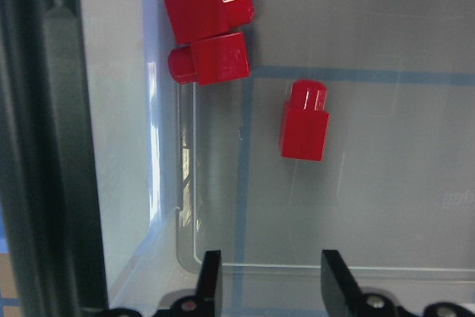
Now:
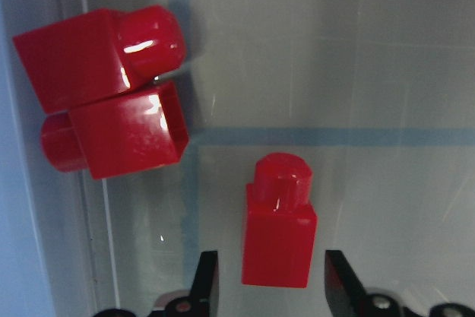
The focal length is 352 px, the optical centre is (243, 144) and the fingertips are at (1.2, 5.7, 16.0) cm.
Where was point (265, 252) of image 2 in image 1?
[296, 135]
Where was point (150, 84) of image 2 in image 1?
[236, 30]
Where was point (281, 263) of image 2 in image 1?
[306, 143]
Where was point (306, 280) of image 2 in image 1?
[321, 155]
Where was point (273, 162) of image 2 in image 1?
[303, 82]
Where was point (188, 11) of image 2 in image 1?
out of view
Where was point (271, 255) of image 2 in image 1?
[300, 137]
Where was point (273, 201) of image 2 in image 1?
[302, 104]
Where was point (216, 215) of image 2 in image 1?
[263, 124]
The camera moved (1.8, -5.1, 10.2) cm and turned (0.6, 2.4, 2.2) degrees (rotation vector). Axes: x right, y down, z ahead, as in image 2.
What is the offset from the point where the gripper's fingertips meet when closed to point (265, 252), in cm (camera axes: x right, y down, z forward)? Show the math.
Same point in image 1: (296, 135)
Lens distortion: small
With the camera's turn undone = (296, 135) rotated by (-0.6, -2.4, -2.2) degrees = (281, 137)
Shift in y = 137 - 252 = -115 px
Pixels from centre = 137 - 144 = -7 px
Depth = (focal length × move down - pixels from centre × move ahead) / shift = (352 × (-5.1) - (-7) × 10.2) / (-115) = (-1795.2 - (-71.4)) / (-115) = -1723.8 / (-115) = 15.0 cm
Right of the camera = (x - centre x) × depth / focal length = (265 - 243) × 15.0 / 352 = 0.9 cm
Down from the camera = (y - centre y) × depth / focal length = (252 - 144) × 15.0 / 352 = 4.6 cm
Offset = (right, down, depth) - fingertips = (0.9, 4.6, 15.0) - (1.2, 5.7, 16.0) = (-0.3, -1.1, -1.0) cm
Is that point where the fingertips would close? maybe
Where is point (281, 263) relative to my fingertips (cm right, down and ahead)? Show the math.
Same point in image 1: (306, 143)
Lens distortion: small
With the camera's turn undone = (306, 143) rotated by (-0.6, -2.4, -2.2) degrees = (291, 145)
Shift in y = 145 - 263 = -118 px
Pixels from centre = 145 - 144 = 1 px
Depth = (focal length × move down - pixels from centre × move ahead) / shift = (352 × (-5.1) - 1 × 10.2) / (-118) = (-1795.2 - 10.2) / (-118) = -1805.4 / (-118) = 15.3 cm
Right of the camera = (x - centre x) × depth / focal length = (281 - 243) × 15.3 / 352 = 1.7 cm
Down from the camera = (y - centre y) × depth / focal length = (263 - 144) × 15.3 / 352 = 5.2 cm
Offset = (right, down, depth) - fingertips = (1.7, 5.2, 15.3) - (1.2, 5.7, 16.0) = (0.5, -0.5, -0.7) cm
Is that point where the fingertips would close? yes
